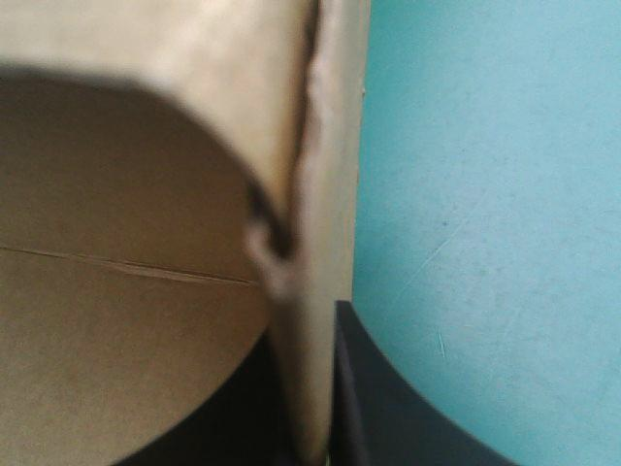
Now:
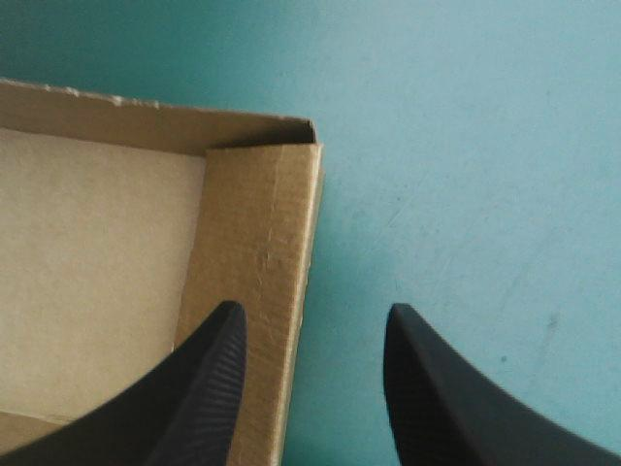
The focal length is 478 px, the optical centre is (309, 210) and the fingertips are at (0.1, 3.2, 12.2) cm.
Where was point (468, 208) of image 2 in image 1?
[544, 239]
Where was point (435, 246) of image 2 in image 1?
[496, 290]
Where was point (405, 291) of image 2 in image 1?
[452, 352]
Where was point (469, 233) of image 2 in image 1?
[546, 274]
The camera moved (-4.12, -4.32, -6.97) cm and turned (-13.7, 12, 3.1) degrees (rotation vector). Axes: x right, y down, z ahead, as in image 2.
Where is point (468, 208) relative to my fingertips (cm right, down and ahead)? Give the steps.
In image 1: (544, 239)
Lens distortion: small
With the camera's turn undone = (544, 239) rotated by (13.7, -12, -3.1) degrees = (430, 116)
Disparity in y = 116 - 208 = -92 px
Pixels from centre = 116 - 210 = -94 px
Depth = (focal length * move down - pixels from centre * move ahead) / disparity = (478 * (-4.32) - (-94) * (-6.97)) / (-92) = (-2064.96 - 655.18) / (-92) = -2720.14 / (-92) = 29.6 cm
Right of the camera = (x - centre x) * depth / focal length = (468 - 309) * 29.6 / 478 = 9.8 cm
Down from the camera = (y - centre y) * depth / focal length = (208 - 210) * 29.6 / 478 = -0.1 cm
Offset = (right, down, depth) - fingertips = (9.8, -0.1, 29.6) - (0.1, 3.2, 12.2) = (9.7, -3.3, 17.4) cm
If I closed now, would that point be between the fingertips? no
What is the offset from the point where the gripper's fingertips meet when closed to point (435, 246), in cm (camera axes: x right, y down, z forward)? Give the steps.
In image 1: (496, 290)
Lens distortion: small
With the camera's turn undone = (496, 290) rotated by (13.7, -12, -3.1) degrees = (387, 166)
Disparity in y = 166 - 246 = -80 px
Pixels from centre = 166 - 210 = -44 px
Depth = (focal length * move down - pixels from centre * move ahead) / disparity = (478 * (-4.32) - (-44) * (-6.97)) / (-80) = (-2064.96 - 306.68) / (-80) = -2371.64 / (-80) = 29.6 cm
Right of the camera = (x - centre x) * depth / focal length = (435 - 309) * 29.6 / 478 = 7.8 cm
Down from the camera = (y - centre y) * depth / focal length = (246 - 210) * 29.6 / 478 = 2.2 cm
Offset = (right, down, depth) - fingertips = (7.8, 2.2, 29.6) - (0.1, 3.2, 12.2) = (7.7, -1.0, 17.4) cm
If I closed now, would that point be between the fingertips? no
